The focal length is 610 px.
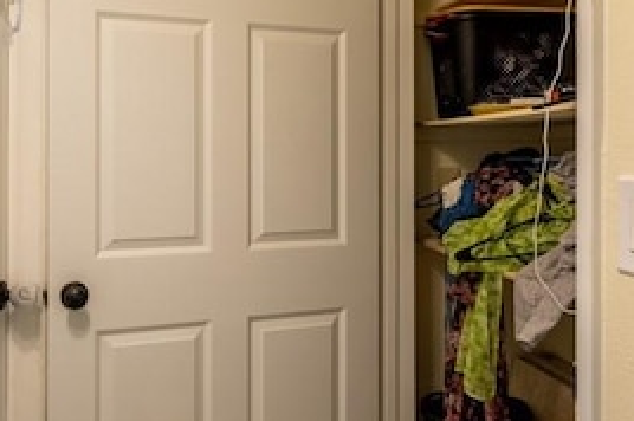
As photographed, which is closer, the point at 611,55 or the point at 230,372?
the point at 611,55

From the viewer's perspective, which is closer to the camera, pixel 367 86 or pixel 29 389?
pixel 29 389

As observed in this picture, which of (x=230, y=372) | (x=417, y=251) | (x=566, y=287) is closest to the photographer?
(x=566, y=287)

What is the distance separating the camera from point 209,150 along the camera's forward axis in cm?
146

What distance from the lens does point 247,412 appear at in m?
1.55

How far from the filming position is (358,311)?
1659mm

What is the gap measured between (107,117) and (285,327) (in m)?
0.68

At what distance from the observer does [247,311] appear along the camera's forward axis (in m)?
1.53

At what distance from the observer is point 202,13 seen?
143cm

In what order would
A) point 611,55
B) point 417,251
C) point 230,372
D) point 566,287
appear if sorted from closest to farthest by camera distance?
point 611,55
point 566,287
point 230,372
point 417,251

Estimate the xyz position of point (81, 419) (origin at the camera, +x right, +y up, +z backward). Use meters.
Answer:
(-0.54, -0.47, -1.40)

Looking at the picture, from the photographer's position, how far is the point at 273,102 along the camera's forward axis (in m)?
1.52

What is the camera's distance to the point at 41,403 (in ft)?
4.55

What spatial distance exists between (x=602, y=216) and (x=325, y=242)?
0.89 metres

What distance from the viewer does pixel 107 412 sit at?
4.68ft

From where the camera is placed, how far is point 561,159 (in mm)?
1407

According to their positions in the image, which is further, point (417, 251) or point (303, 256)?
point (417, 251)

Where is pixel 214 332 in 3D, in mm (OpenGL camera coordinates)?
(-255, -294, -1500)

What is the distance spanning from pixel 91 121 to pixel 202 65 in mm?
293

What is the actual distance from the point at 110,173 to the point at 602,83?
1.04 m

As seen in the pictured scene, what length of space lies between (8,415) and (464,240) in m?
1.13

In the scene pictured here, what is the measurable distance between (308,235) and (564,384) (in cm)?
73

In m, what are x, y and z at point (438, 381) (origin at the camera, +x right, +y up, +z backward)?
(0.38, -0.53, -1.95)
